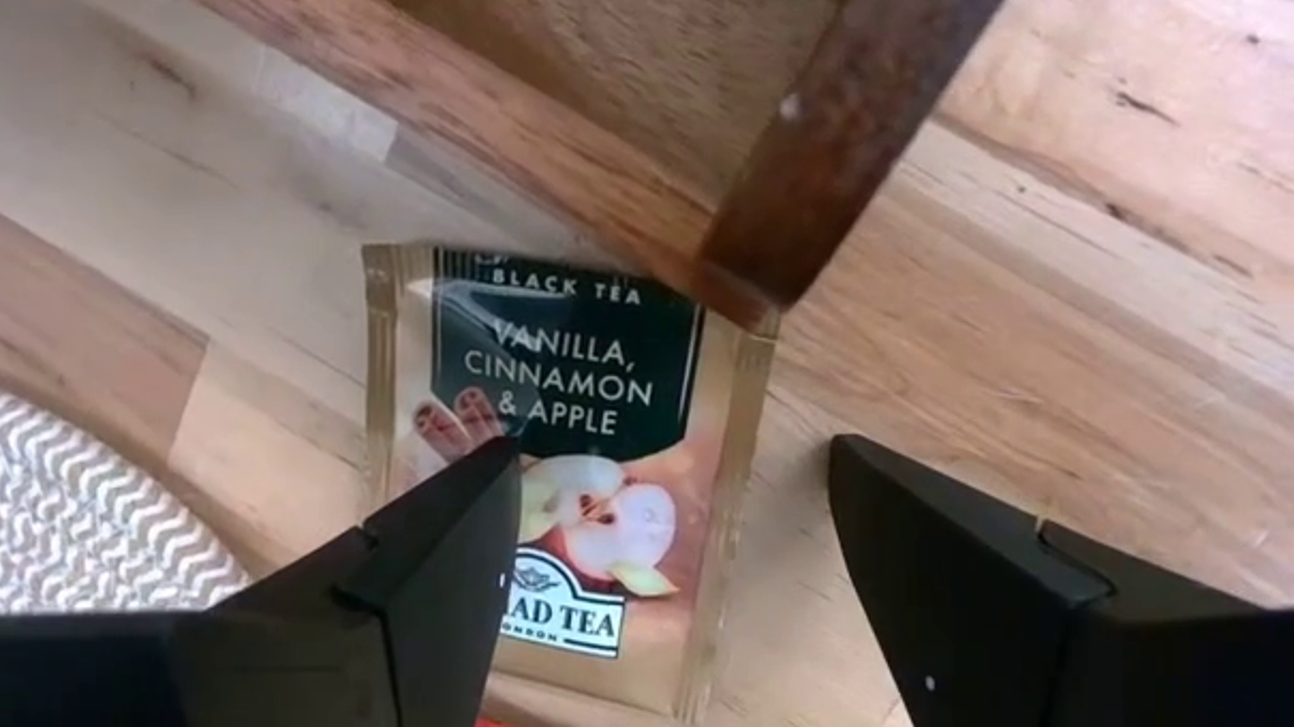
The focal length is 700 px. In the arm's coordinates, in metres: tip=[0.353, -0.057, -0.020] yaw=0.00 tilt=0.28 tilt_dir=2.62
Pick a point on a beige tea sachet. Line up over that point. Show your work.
Beige tea sachet: at (565, 439)
Going straight down, the gripper lands at: (689, 460)
Gap right in the image: about -0.016 m
Gap up in the image: about 0.006 m
Image right, in the arm's axes = (cos(yaw), sin(yaw)) = (cos(0.00), sin(0.00)) = (1.000, 0.000)
Image up, in the arm's axes = (-sin(yaw), cos(yaw)) = (0.000, 1.000)
Move = gap right * image right + gap up * image up = -0.016 * (1.000, 0.000) + 0.006 * (0.000, 1.000) = (-0.016, 0.006) m
Target = tip + move = (0.353, -0.057) + (-0.016, 0.006) = (0.337, -0.051) m
Length of the move = sqrt((-0.016)^2 + 0.006^2) = 0.017 m
Already lined up (within 0.02 m)? 0.017 < 0.02, so yes
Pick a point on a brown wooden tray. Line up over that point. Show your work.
Brown wooden tray: at (565, 131)
Going straight down, the gripper lands at: (689, 460)
Gap right in the image: about -0.017 m
Gap up in the image: about 0.049 m
Image right, in the arm's axes = (cos(yaw), sin(yaw)) = (cos(0.00), sin(0.00)) = (1.000, 0.000)
Image up, in the arm's axes = (-sin(yaw), cos(yaw)) = (0.000, 1.000)
Move = gap right * image right + gap up * image up = -0.017 * (1.000, 0.000) + 0.049 * (0.000, 1.000) = (-0.017, 0.049) m
Target = tip + move = (0.353, -0.057) + (-0.017, 0.049) = (0.336, -0.008) m
Length of the move = sqrt((-0.017)^2 + 0.049^2) = 0.052 m
Already lined up (within 0.02 m)? 0.052 >= 0.02, so no
